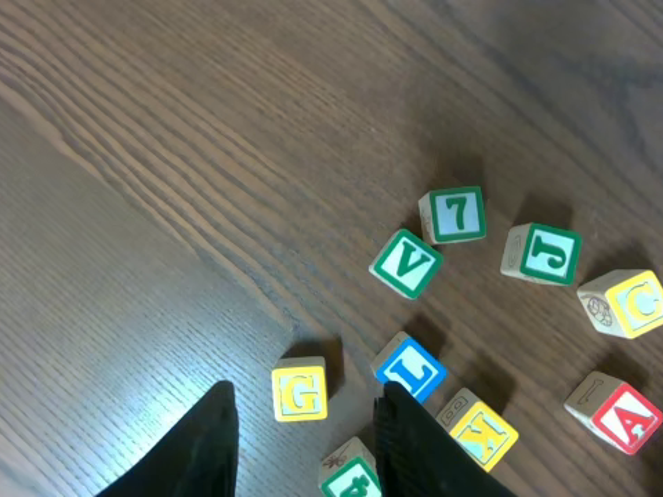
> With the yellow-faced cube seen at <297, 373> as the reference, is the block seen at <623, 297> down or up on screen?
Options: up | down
up
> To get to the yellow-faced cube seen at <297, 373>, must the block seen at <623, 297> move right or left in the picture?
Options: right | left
left
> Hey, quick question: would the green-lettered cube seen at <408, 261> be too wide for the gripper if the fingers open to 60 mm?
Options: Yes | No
No
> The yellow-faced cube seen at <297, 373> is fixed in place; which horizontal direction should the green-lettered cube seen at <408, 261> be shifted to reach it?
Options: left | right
left
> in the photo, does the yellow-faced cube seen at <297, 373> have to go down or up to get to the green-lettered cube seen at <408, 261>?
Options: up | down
up
